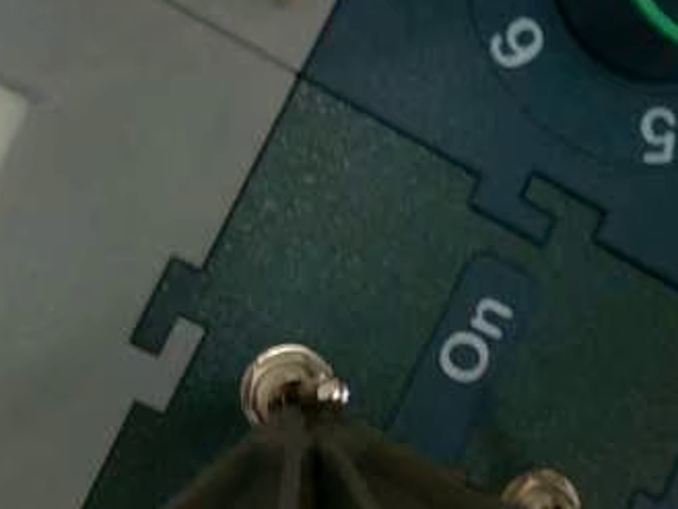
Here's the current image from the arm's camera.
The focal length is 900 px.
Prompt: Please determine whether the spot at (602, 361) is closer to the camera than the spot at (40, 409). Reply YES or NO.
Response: NO

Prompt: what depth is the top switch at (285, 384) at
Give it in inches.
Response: 6.1

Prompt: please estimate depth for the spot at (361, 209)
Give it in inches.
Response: 6.2

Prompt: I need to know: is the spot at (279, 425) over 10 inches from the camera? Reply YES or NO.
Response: NO

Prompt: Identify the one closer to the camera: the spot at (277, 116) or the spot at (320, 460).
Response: spot at (320, 460)

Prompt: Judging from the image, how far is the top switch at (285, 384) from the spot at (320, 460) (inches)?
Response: 1.3

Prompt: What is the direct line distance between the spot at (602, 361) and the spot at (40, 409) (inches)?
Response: 4.0

